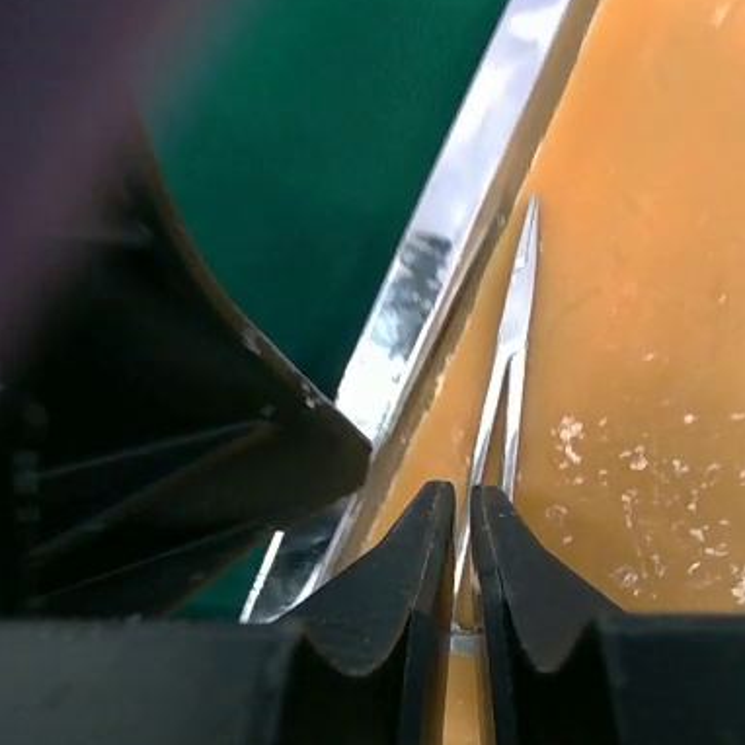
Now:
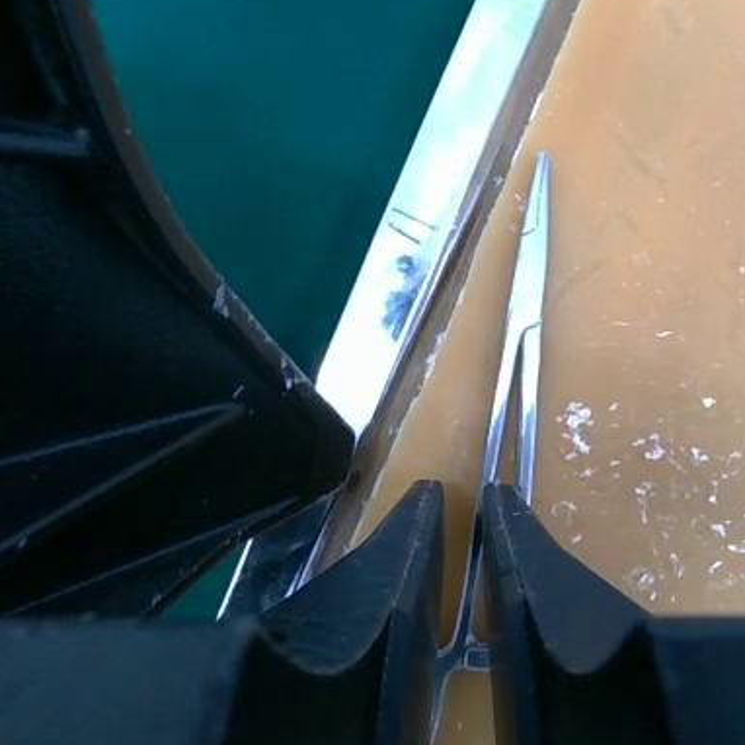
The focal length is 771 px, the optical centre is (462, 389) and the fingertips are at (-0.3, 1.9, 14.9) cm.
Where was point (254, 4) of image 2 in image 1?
[292, 70]
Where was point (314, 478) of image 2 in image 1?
[333, 482]
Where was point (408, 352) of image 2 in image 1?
[422, 371]
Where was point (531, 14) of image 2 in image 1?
[531, 74]
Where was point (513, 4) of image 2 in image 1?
[514, 68]
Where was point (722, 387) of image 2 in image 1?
[702, 405]
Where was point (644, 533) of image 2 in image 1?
[628, 536]
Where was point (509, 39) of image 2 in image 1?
[510, 98]
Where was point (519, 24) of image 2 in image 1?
[519, 84]
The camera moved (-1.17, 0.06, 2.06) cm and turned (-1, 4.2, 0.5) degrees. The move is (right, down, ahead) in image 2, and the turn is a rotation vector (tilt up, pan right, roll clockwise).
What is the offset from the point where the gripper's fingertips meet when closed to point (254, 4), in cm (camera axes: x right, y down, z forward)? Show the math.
In image 1: (292, 70)
Lens distortion: small
Without the rotation = (292, 70) rotated by (1, -4.2, -0.5) degrees = (227, 50)
Parallax in y = 50 - 4 = 46 px
Pixels from centre = 50 - 389 = -339 px
Depth = (focal length · move down - pixels from centre · move ahead) / parallax = (771 · 0.06 - (-339) · 2.06) / 46 = (46.26 - (-698.34)) / 46 = 744.6 / 46 = 16.2 cm
Right of the camera = (x - centre x) · depth / focal length = (254 - 462) · 16.2 / 771 = -4.4 cm
Down from the camera = (y - centre y) · depth / focal length = (4 - 389) · 16.2 / 771 = -8.1 cm
From the fingertips = (right, down, depth) - fingertips = (-4.4, -8.1, 16.2) - (-0.3, 1.9, 14.9) = (-4.1, -10.0, 1.3) cm
Between the fingers? no
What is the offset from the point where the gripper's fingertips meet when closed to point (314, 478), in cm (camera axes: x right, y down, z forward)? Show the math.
In image 1: (333, 482)
Lens distortion: small
Without the rotation = (333, 482) rotated by (1, -4.2, -0.5) degrees = (275, 471)
Parallax in x = 275 - 314 = -39 px
Pixels from centre = 275 - 462 = -187 px
Depth = (focal length · move right - pixels from centre · move ahead) / parallax = (771 · (-1.17) - (-187) · 2.06) / (-39) = (-902.07 - (-385.22)) / (-39) = -516.85 / (-39) = 13.3 cm
Right of the camera = (x - centre x) · depth / focal length = (314 - 462) · 13.3 / 771 = -2.6 cm
Down from the camera = (y - centre y) · depth / focal length = (478 - 389) · 13.3 / 771 = 1.5 cm
From the fingertips = (right, down, depth) - fingertips = (-2.6, 1.5, 13.3) - (-0.3, 1.9, 14.9) = (-2.3, -0.4, -1.6) cm
Between the fingers? maybe
